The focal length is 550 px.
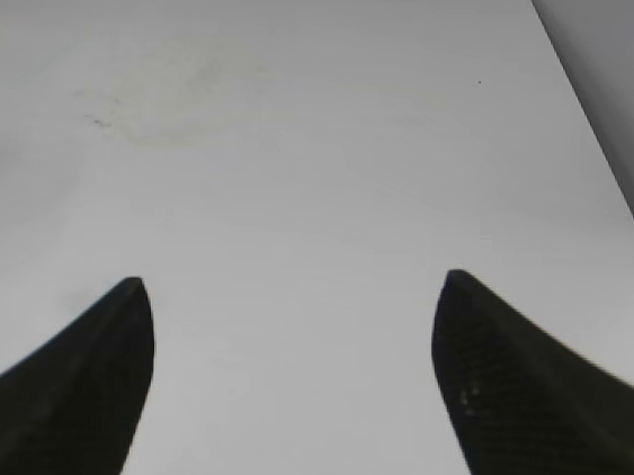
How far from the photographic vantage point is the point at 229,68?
46.9 cm

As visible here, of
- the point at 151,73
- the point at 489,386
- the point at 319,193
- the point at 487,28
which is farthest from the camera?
the point at 487,28

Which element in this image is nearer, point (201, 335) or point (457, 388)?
point (457, 388)

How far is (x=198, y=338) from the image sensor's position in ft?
1.078

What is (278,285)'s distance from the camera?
352 mm

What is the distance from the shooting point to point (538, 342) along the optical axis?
92 mm

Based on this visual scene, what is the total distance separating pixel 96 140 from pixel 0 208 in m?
0.083

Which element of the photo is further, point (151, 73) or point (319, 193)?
point (151, 73)

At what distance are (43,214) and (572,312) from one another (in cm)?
35.0

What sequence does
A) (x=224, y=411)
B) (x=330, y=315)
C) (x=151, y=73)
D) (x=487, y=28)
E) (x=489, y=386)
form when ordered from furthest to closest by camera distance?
(x=487, y=28)
(x=151, y=73)
(x=330, y=315)
(x=224, y=411)
(x=489, y=386)

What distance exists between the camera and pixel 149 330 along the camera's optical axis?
11.8 cm

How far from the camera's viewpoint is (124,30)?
0.487 metres

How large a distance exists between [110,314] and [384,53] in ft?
1.463

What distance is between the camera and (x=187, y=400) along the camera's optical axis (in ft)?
1.012

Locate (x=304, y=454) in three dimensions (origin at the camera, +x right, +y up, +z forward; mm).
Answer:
(-7, -113, 298)

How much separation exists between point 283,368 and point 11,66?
0.343m

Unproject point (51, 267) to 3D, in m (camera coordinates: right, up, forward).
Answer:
(-0.167, -0.019, 0.347)

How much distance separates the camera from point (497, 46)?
512mm

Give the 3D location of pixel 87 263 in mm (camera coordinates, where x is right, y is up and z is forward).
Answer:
(-146, -17, 350)

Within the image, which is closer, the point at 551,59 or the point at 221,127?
the point at 221,127

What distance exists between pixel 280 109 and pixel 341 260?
0.149 metres

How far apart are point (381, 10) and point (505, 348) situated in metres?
0.504

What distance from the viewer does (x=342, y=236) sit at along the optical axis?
37.7cm
